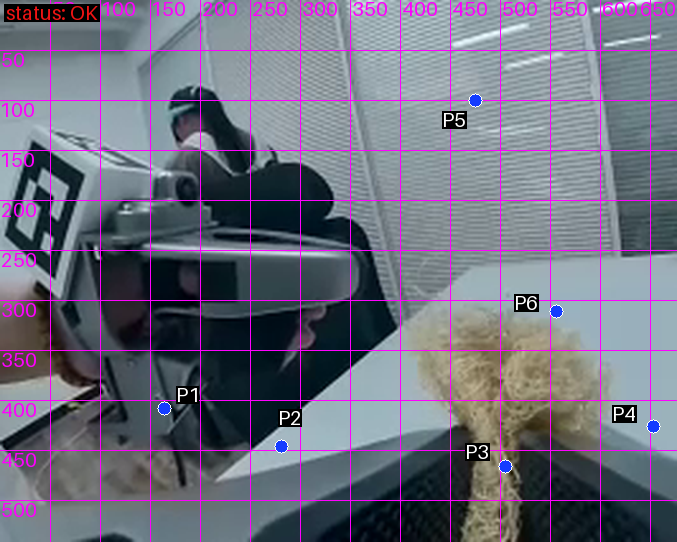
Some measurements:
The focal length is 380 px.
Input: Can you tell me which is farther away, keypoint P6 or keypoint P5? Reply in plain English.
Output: Keypoint P5 is further away.
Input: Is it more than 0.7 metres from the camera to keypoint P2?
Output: No.
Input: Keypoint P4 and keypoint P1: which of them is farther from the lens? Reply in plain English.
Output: Keypoint P4, it's more distant.
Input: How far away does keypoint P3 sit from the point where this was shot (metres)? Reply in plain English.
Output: It's about 0.091 metres away.
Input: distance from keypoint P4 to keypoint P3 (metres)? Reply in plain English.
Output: Looks like 0.361 metres.
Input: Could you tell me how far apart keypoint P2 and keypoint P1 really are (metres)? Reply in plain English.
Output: Approximately 0.367 metres.
